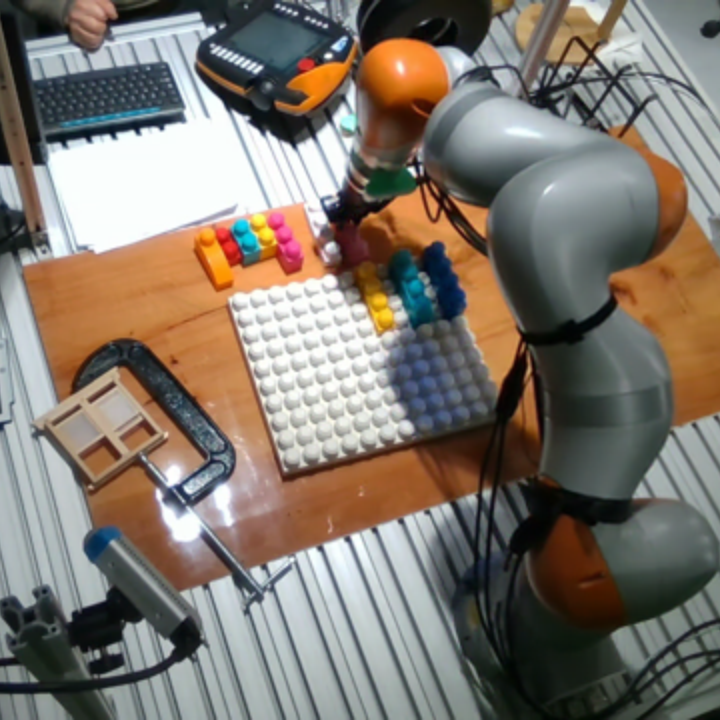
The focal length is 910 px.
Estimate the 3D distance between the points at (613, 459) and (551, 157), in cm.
33.6
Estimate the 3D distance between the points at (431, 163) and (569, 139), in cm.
17.3
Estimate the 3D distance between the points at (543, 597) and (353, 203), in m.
0.741
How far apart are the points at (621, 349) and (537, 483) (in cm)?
17.9
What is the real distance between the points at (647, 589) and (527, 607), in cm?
12.7
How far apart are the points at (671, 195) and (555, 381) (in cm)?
21.9
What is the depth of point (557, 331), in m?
0.922
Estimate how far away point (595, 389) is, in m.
0.931
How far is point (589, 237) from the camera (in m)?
0.886
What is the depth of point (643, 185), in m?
0.900
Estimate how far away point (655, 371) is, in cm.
93.0
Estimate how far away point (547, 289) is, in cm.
90.0
